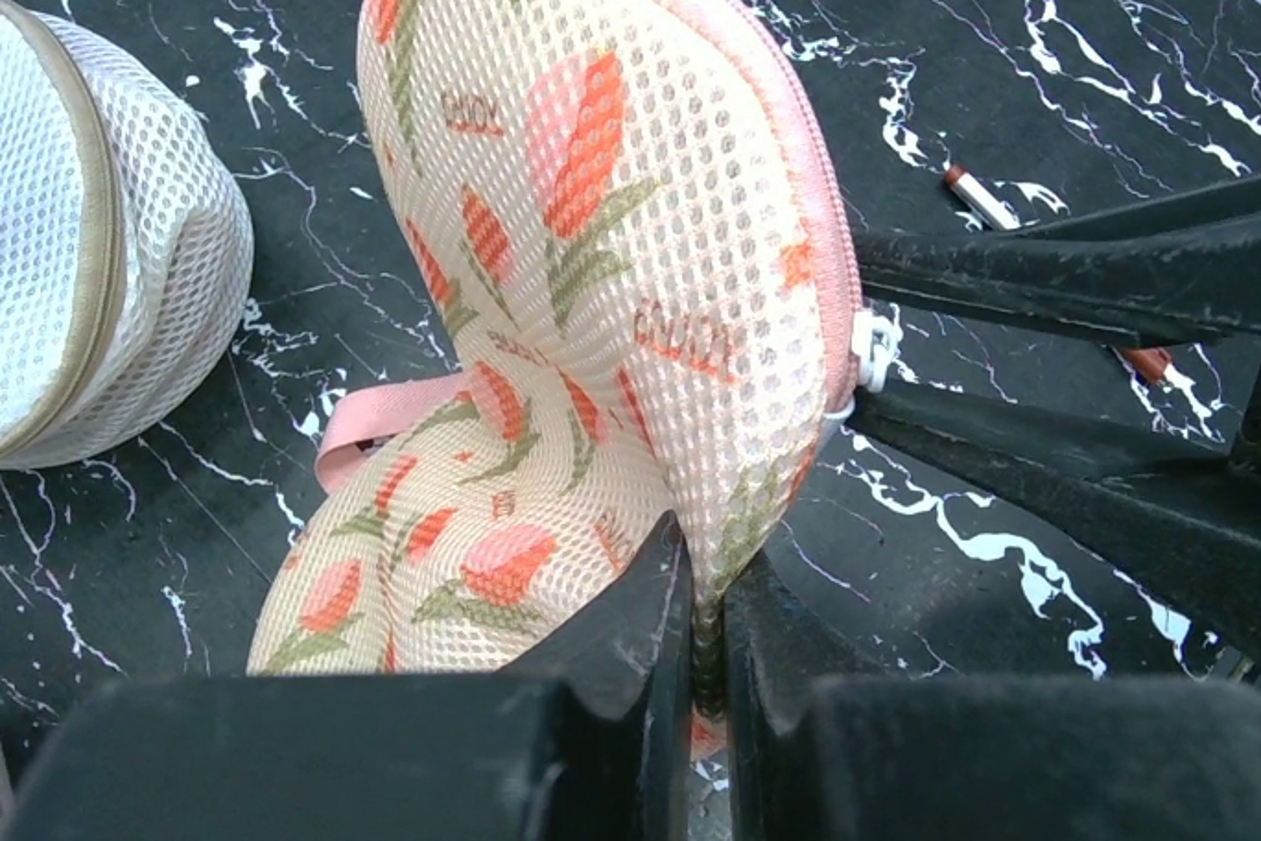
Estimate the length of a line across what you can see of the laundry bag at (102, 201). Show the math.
True size: about 14.0 cm
Endpoints: (102, 39), (102, 449)
Apparent size = 449 - 39 = 410 px
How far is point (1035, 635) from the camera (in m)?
0.332
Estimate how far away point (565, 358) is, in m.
0.136
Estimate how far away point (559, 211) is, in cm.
11.8
